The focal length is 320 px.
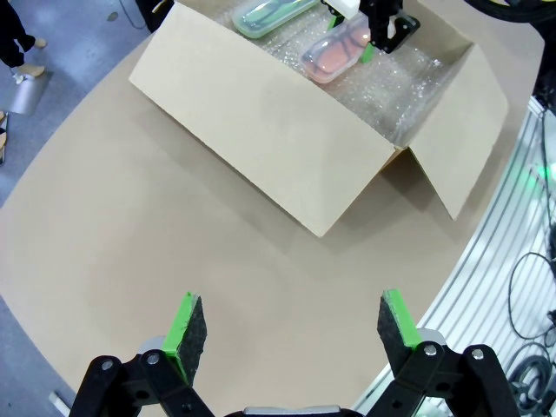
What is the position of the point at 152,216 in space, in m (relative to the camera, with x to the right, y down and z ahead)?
(-0.162, 0.004, 0.386)

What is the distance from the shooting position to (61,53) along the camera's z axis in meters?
1.47

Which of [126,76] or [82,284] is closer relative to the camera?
[82,284]

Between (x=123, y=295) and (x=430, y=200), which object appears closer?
(x=123, y=295)

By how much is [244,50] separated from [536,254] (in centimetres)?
74.4

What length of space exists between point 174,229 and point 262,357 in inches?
7.66

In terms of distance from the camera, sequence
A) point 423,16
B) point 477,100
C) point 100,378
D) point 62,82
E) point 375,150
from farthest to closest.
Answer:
point 62,82
point 423,16
point 477,100
point 375,150
point 100,378

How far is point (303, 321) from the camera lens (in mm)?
372

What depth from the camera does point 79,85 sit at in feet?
4.68

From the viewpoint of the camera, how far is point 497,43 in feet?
1.59

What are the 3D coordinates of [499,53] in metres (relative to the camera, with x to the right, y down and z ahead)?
(0.461, -0.333, 0.479)

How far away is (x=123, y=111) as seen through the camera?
0.41 metres

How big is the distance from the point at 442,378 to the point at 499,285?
617mm

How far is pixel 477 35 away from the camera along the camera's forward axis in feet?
1.58

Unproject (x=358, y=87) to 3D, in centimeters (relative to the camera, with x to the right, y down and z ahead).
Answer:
(11.7, -18.3, 42.2)

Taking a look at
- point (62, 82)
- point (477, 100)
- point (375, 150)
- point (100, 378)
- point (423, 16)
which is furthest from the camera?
point (62, 82)

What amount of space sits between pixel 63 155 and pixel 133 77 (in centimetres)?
16.0

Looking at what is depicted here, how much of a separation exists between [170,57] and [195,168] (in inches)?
5.98

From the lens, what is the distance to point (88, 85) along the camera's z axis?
1425mm

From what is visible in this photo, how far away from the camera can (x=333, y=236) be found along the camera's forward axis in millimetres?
393

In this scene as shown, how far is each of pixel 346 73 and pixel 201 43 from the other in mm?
212

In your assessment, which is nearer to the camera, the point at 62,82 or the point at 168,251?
the point at 168,251

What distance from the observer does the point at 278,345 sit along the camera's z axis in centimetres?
36.4
